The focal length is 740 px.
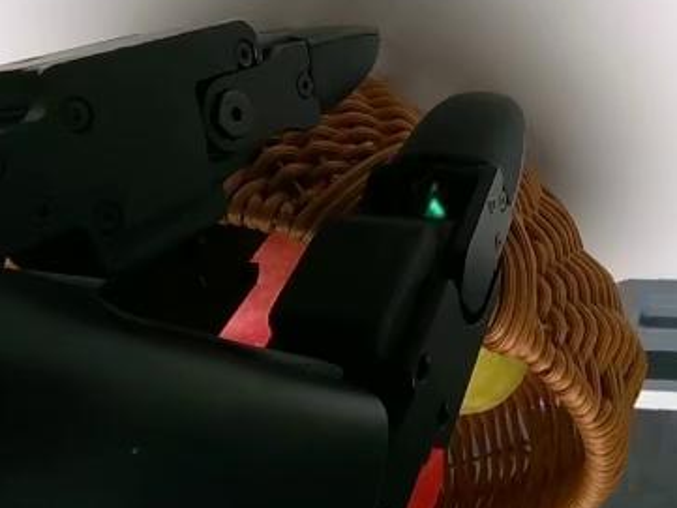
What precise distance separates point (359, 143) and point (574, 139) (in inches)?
3.50

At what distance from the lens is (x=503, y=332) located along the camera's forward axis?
15.8 centimetres

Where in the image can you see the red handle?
(259, 285)

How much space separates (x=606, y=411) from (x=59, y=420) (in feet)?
0.475

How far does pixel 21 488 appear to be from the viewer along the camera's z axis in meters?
0.060

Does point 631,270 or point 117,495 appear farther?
point 631,270

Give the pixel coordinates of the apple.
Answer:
(496, 381)

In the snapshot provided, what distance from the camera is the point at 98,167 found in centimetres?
9.0

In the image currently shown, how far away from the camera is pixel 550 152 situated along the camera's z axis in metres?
0.233

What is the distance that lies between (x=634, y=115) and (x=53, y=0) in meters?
0.173

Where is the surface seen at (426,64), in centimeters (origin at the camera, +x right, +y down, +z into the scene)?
(2.6, -5.5, 21.1)

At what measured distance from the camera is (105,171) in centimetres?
9.1

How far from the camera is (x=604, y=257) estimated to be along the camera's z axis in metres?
0.275

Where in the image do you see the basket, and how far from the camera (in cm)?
[557, 334], 16.6 cm

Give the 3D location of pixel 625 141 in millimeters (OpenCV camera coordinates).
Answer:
(90, -35, 225)

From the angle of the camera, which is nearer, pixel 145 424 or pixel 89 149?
pixel 145 424

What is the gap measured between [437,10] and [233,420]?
15.4cm

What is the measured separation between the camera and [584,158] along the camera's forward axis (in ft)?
0.767

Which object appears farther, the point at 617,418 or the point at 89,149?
the point at 617,418

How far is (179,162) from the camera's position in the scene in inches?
3.96
